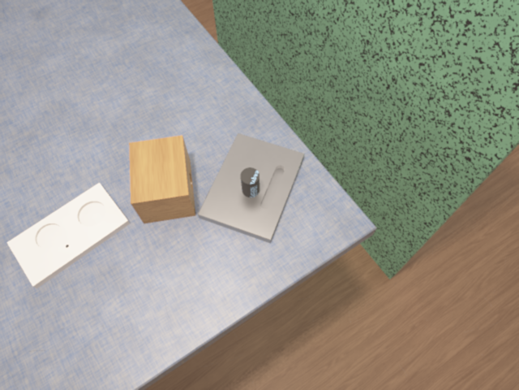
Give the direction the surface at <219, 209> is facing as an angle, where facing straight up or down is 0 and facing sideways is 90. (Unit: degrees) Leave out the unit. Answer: 0
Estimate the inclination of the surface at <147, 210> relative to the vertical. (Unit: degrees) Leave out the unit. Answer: 0
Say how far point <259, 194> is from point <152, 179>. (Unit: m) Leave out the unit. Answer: 0.151
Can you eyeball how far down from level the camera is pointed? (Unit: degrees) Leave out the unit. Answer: 63
